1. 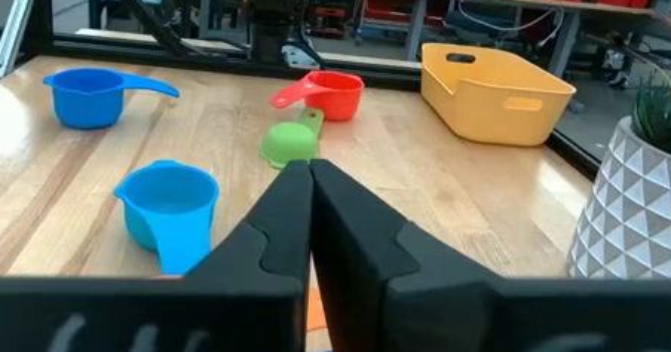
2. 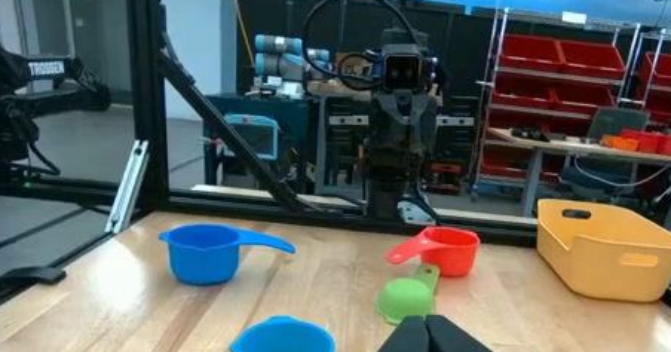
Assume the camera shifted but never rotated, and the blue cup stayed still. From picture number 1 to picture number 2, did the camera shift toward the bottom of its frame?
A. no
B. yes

A

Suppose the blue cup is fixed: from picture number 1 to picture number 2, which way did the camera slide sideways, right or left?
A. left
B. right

A

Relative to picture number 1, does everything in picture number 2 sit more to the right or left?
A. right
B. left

A

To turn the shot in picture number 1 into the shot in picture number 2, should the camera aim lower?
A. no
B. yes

A

